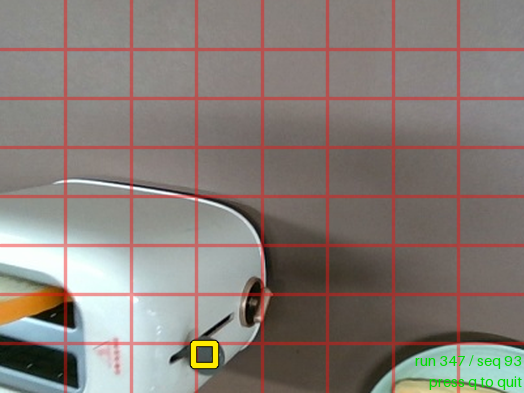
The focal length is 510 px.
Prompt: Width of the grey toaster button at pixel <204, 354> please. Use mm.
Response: I'd say 22 mm.

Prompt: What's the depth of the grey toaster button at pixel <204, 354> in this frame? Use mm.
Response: That's 290 mm.

